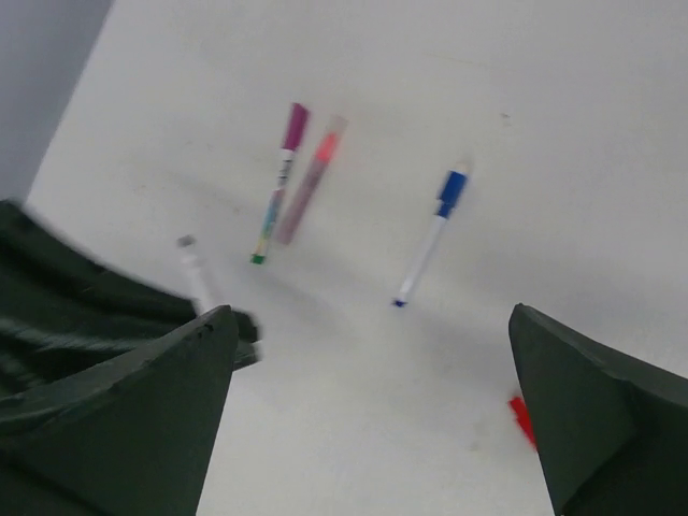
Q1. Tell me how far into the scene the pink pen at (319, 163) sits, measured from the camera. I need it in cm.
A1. Roughly 37.7 centimetres

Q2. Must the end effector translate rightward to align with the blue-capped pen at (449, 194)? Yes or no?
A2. Yes

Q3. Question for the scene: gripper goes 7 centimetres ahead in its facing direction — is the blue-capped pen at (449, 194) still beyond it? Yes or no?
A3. Yes

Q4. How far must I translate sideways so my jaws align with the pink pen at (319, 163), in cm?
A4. Left 4.7 centimetres

